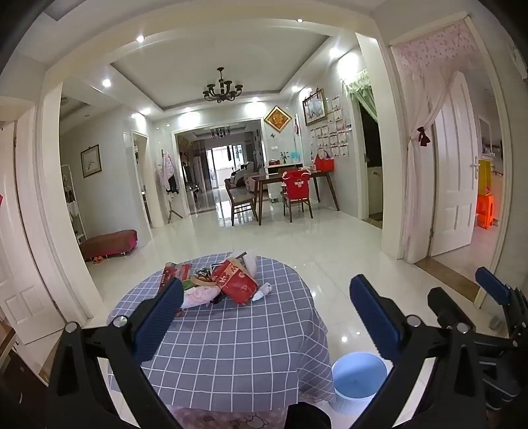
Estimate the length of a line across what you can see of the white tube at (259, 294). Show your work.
Real size ≈ 5.2 cm
Opposite edges: (253, 301), (270, 284)
Apparent size = √((270 − 253)² + (301 − 284)²) = 24 px
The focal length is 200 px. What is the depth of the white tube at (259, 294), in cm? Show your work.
Distance = focal length × real size / apparent size = 200 × 5.2 / 24 = 43.3 cm
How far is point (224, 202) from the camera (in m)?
5.008
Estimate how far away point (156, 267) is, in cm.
215.6
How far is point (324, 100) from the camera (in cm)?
293.9
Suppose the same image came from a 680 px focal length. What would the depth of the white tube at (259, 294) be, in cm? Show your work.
Distance = focal length × real size / apparent size = 680 × 5.2 / 24 = 147.3 cm
